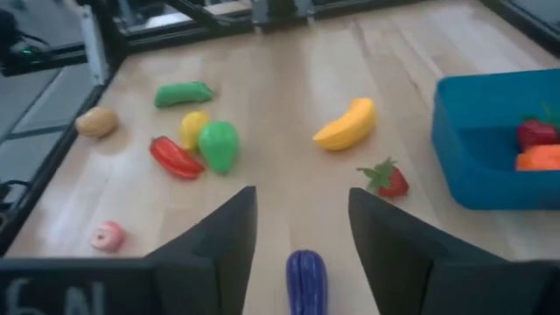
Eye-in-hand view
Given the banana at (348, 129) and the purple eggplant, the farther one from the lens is the banana.
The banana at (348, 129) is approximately 3.5 cm in width.
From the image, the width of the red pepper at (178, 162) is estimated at 3.1 cm.
